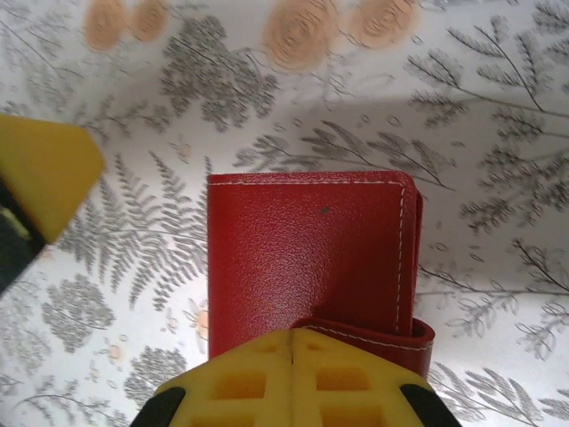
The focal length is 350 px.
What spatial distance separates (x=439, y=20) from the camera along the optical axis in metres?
0.15

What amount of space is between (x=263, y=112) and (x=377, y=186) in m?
0.11

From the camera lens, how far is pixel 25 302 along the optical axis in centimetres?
27.1

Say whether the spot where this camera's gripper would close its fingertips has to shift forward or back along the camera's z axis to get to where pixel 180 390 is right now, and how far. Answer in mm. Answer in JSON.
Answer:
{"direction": "back", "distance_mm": 31}

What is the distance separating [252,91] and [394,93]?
75 millimetres

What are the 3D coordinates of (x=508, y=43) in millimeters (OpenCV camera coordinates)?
(91, -70, 141)

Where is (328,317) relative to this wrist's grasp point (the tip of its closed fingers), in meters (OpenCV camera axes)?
(0.011, -0.006, 0.006)

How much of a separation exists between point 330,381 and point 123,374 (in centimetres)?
20.9

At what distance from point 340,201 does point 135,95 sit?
184 mm

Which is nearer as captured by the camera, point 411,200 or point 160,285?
point 411,200

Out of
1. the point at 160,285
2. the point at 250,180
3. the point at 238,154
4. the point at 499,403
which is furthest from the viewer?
the point at 160,285

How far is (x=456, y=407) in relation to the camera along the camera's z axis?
149 millimetres

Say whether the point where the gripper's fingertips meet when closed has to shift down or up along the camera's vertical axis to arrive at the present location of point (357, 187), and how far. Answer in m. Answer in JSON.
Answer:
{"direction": "up", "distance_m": 0.043}

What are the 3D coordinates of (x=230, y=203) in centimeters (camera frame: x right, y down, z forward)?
(-1.8, -0.3, 11.3)

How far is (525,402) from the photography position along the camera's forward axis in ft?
0.46

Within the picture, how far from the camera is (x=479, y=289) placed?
14.5cm

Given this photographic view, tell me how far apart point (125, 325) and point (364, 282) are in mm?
192

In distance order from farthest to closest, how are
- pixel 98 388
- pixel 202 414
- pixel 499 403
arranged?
pixel 98 388 → pixel 499 403 → pixel 202 414

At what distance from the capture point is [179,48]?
0.21m

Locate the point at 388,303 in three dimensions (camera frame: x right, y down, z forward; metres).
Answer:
(0.027, 0.024, 0.092)

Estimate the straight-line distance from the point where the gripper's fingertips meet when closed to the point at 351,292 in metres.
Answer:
0.02

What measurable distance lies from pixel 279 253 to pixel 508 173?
0.340 feet

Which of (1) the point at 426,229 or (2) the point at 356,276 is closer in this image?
(2) the point at 356,276

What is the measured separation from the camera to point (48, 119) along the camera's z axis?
258 mm

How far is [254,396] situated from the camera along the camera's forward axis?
2.85 inches

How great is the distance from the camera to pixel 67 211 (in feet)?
0.29

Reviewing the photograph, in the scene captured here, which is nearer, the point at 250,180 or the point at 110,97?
the point at 250,180
